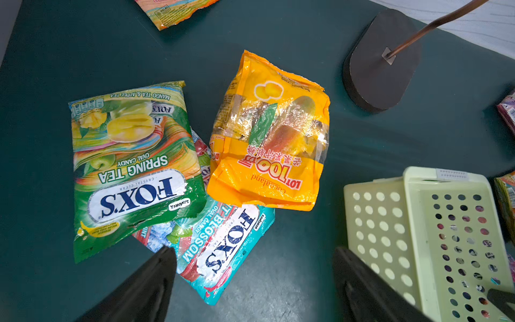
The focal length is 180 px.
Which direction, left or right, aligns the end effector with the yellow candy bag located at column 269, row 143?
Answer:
I'm going with right.
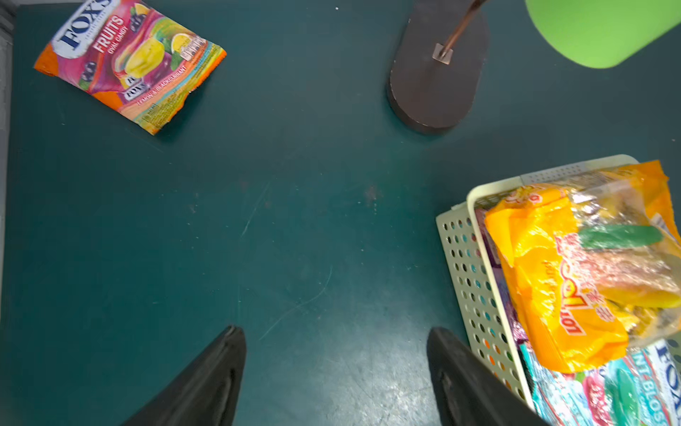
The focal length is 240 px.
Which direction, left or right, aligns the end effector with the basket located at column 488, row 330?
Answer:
I'm going with right.
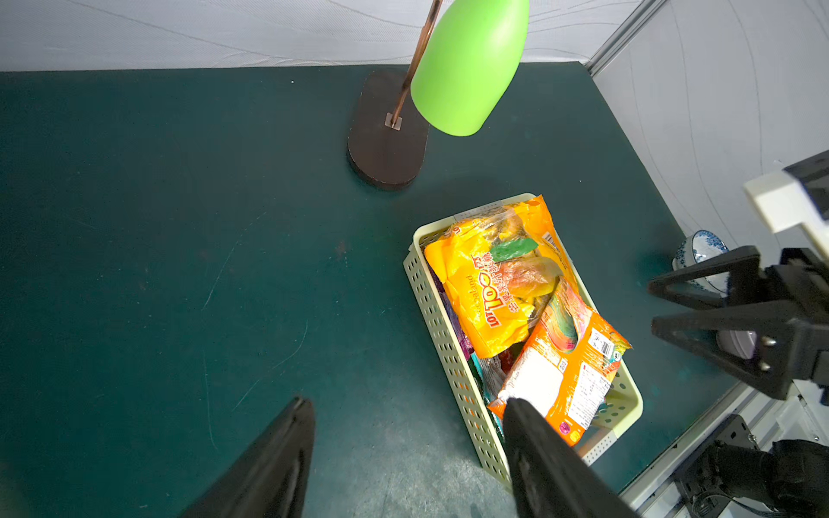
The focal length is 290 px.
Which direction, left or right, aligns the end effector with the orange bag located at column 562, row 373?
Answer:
I'm going with right.
